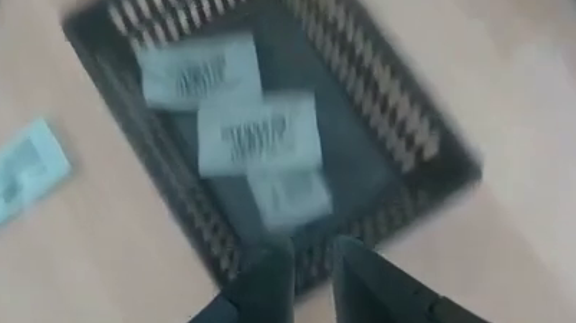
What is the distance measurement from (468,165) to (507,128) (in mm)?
75

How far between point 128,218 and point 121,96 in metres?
0.069

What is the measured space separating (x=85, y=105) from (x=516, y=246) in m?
0.234

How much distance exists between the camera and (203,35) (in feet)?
0.816

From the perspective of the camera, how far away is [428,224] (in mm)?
239

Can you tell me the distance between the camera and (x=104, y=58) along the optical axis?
210 millimetres

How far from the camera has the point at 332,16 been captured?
21.8 cm

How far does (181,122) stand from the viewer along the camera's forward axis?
0.785 ft

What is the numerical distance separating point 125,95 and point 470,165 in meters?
0.149

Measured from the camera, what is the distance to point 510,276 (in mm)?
234

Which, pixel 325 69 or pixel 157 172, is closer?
pixel 157 172

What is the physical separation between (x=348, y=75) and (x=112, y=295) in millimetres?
161

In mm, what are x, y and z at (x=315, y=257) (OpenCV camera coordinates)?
(12, 43, 210)

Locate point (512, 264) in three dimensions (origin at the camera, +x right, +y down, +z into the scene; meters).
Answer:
(0.110, 0.051, 0.235)

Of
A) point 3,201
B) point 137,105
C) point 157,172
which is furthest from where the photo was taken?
point 3,201

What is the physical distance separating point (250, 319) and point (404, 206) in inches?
6.13

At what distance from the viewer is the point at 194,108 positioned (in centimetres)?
24.0

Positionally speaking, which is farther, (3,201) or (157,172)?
(3,201)

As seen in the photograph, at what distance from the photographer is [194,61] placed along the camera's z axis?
0.798 feet

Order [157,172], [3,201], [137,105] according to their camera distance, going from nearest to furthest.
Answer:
[157,172] < [137,105] < [3,201]

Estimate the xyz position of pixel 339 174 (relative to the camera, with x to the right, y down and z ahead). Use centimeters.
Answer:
(2.6, 0.7, 23.9)

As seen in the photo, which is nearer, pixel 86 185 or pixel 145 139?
pixel 145 139

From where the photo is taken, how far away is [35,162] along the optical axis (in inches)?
9.41
